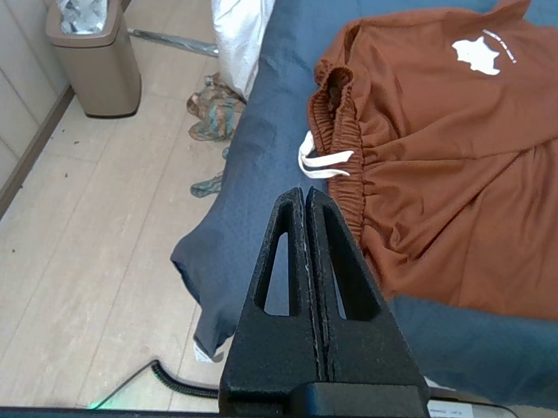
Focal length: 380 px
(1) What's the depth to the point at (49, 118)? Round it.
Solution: 113 cm
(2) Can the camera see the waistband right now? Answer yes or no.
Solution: Yes
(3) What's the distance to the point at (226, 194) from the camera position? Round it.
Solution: 47 cm
